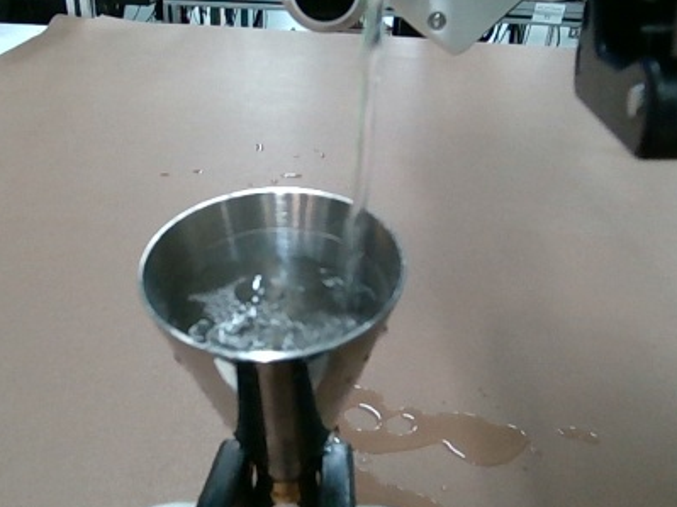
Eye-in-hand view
[request] how far behind the point at column 328, row 307, depth-wise, is the point at column 584, row 177 (centimeters)?
[reply] about 53.5cm
[request] So which is further, the stemmed goblet at column 272, row 287 or the point at column 564, row 180?
[reply] the point at column 564, row 180
[request] I'm trying to tell which is farther from the camera, the point at column 136, row 212 or the point at column 433, row 187.
[reply] the point at column 433, row 187
